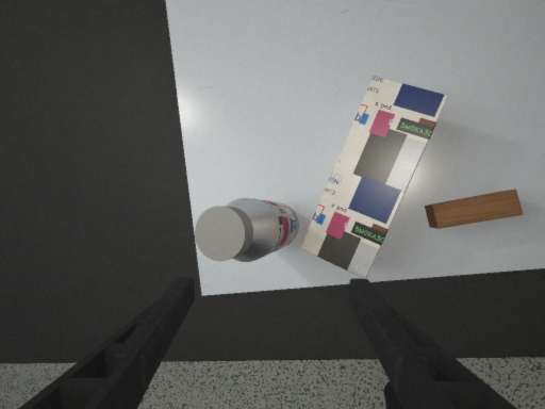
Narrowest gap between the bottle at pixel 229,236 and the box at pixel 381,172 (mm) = 13 mm
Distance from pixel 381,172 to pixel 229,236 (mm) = 118 mm
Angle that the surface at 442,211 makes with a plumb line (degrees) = 90°
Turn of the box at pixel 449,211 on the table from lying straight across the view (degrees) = 11°
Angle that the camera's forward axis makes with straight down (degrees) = 16°
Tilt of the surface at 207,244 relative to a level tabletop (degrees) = 0°
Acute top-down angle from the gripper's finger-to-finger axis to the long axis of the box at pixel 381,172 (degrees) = 67°
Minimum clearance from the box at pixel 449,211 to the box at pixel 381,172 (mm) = 23 mm
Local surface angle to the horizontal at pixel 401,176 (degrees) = 0°
